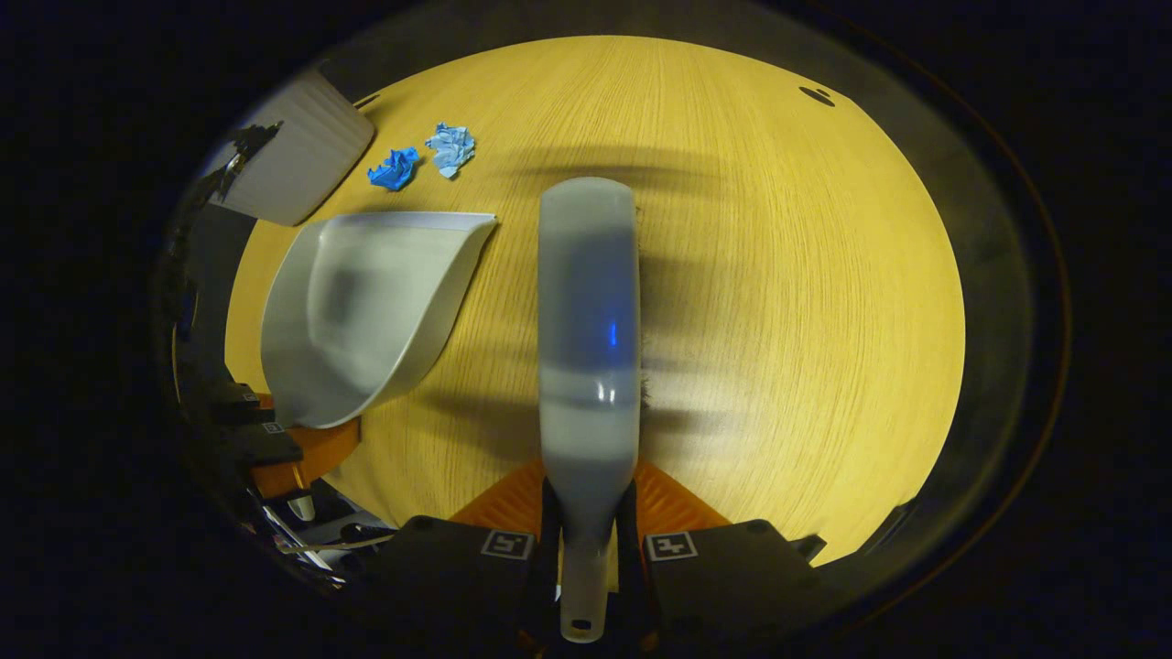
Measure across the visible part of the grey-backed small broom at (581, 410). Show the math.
Physical size ≈ 3.7 cm
Edges: (539, 411), (640, 409)
Size in pixels = √((640 - 539)² + (411 - 409)²) = 101 px
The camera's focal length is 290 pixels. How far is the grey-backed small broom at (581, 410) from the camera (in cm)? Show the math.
Distance = focal length · physical size / size in pixels = 290 · 3.7 / 101 = 10.6 cm
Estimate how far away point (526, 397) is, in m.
0.146
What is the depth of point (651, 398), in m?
0.138
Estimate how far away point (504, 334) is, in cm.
14.8
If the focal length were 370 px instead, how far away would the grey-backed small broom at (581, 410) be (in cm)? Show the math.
Distance = focal length · physical size / size in pixels = 370 · 3.7 / 101 = 13.6 cm
